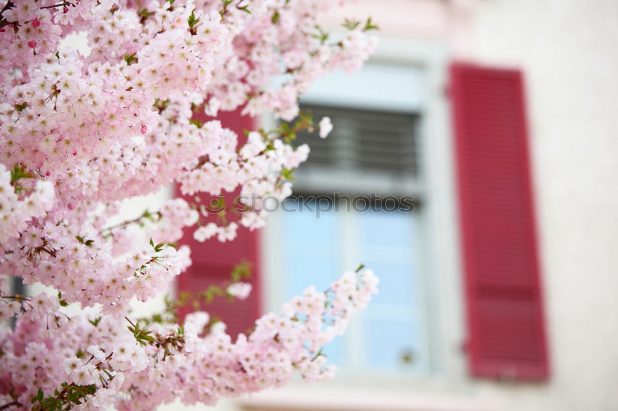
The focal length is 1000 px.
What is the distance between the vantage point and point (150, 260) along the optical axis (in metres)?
2.77

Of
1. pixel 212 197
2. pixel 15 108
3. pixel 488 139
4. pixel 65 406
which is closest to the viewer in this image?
pixel 15 108

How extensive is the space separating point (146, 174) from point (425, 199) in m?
3.52

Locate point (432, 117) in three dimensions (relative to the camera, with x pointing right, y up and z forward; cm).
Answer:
(81, 58, 659)

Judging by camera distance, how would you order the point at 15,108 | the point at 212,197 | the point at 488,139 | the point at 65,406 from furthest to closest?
1. the point at 488,139
2. the point at 212,197
3. the point at 65,406
4. the point at 15,108

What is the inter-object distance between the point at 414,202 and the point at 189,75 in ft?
13.0

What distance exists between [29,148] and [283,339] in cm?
118

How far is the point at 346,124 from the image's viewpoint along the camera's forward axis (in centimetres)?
654

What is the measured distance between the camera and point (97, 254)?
281cm

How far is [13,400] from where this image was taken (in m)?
3.21

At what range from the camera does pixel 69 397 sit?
2.71m

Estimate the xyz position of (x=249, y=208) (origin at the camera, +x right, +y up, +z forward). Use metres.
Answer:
(-0.21, -0.01, 3.56)

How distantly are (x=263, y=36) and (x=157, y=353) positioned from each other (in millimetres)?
1315

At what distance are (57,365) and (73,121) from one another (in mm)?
968

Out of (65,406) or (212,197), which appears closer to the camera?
(65,406)

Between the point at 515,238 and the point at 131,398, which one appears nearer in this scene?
the point at 131,398

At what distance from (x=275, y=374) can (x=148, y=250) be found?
810 mm

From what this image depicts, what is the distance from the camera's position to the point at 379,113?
6.64 metres

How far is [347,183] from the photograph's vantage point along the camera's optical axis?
6.41m

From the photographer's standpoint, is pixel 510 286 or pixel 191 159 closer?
pixel 191 159

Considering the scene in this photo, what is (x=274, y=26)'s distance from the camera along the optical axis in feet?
12.5

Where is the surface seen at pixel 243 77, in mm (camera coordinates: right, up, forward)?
(-254, 496, 3859)

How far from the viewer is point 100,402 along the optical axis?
109 inches
